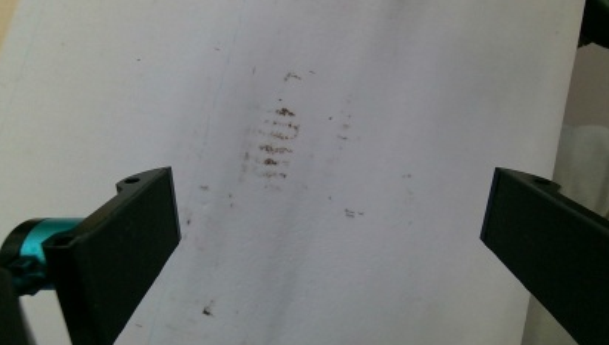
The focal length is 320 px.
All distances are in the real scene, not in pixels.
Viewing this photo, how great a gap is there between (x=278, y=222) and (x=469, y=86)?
0.21 meters

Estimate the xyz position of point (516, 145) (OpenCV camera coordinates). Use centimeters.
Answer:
(18.5, -2.3, 28.0)

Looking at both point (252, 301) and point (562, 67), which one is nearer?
point (252, 301)

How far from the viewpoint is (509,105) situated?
0.930 feet

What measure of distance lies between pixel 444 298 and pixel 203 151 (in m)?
0.24

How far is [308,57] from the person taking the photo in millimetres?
288

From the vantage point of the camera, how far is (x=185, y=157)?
279mm

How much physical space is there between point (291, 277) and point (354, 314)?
0.196 feet

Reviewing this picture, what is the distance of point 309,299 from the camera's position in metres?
0.27

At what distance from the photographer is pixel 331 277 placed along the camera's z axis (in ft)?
0.88

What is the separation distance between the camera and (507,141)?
28.0 cm

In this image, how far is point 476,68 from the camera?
0.29 meters

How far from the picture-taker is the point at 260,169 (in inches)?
10.93

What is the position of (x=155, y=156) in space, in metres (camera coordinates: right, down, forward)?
(-0.130, -0.014, 0.279)

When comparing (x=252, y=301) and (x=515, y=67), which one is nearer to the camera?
(x=252, y=301)

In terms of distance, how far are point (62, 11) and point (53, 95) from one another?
0.264ft

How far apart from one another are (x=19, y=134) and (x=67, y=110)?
0.150 feet

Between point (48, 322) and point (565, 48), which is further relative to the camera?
point (565, 48)

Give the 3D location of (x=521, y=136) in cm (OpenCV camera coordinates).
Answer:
(19.0, -3.1, 28.1)

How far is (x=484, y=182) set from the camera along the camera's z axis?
27.7 cm

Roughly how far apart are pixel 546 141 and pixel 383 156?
14.4 centimetres
